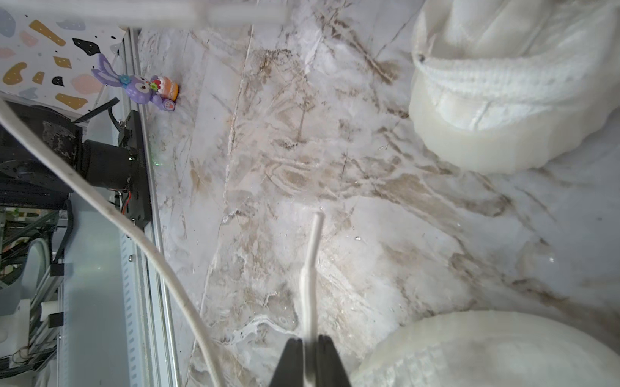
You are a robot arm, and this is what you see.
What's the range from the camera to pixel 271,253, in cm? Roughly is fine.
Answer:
approximately 22 centimetres
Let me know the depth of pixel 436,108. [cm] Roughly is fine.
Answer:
approximately 11 centimetres
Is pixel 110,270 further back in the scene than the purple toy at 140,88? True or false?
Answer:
true
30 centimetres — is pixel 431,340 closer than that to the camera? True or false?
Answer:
true
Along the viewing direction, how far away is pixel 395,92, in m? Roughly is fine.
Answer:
approximately 0.17 metres
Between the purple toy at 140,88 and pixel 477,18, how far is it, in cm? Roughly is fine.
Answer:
approximately 38 centimetres
